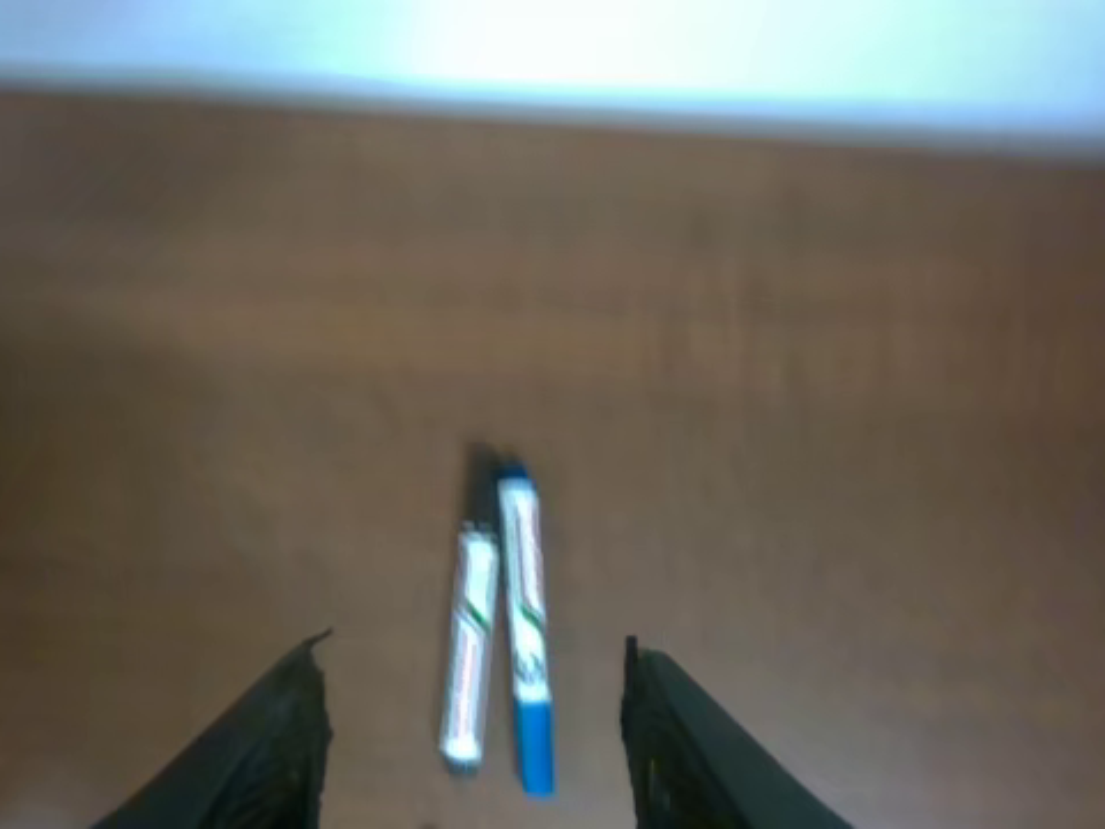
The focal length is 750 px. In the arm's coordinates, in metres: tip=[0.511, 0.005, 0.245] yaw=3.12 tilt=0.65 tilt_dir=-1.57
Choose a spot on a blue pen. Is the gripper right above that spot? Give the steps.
Blue pen: at (514, 487)
Spot straight below the gripper: (488, 608)
Gap right in the picture ≈ 0.011 m
Gap up in the picture ≈ 0.053 m
Picture right, in the arm's axes = (cos(yaw), sin(yaw)) = (cos(3.12), sin(3.12)) = (-1.000, 0.022)
Picture up, in the arm's axes = (-sin(yaw), cos(yaw)) = (-0.022, -1.000)
Move = gap right × picture right + gap up × picture up = 0.011 × (-1.000, 0.022) + 0.053 × (-0.022, -1.000) = (-0.012, -0.053) m
New position = tip + move = (0.511, 0.005) + (-0.012, -0.053) = (0.499, -0.048) m
Length of the move = √((-0.012)² + (-0.053)²) = 0.054 m
Lined up (within 0.02 m)? 0.054 ≥ 0.02, so no
